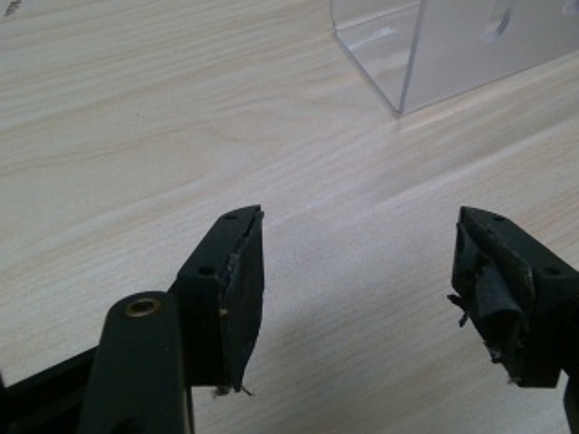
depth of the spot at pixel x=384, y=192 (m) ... 0.155
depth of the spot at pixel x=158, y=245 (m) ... 0.154
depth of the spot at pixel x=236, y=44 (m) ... 0.208
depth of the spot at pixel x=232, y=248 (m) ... 0.082
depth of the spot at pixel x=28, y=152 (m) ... 0.182
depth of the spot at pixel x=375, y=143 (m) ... 0.168
